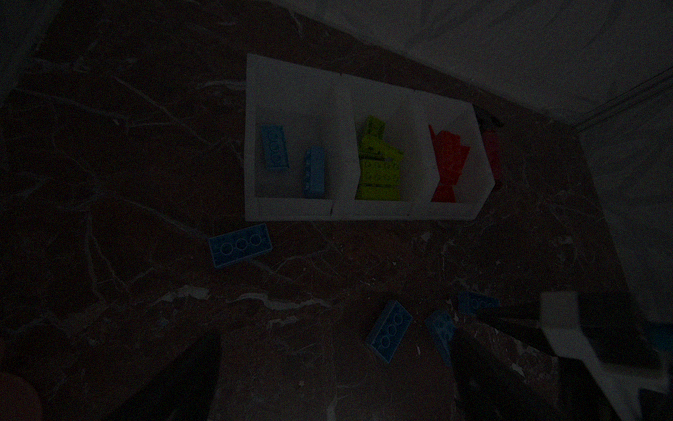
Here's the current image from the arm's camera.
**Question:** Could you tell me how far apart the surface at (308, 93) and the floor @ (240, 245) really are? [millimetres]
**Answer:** 215

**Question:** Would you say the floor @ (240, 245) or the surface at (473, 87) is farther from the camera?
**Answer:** surface at (473, 87)

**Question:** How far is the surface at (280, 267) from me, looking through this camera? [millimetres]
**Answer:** 300

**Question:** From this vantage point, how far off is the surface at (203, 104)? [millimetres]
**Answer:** 328

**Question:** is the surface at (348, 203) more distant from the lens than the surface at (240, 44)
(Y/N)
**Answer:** N

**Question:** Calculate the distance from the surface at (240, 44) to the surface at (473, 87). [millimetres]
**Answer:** 516

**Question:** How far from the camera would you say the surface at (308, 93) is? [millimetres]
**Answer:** 336

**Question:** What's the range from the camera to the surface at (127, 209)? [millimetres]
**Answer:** 264

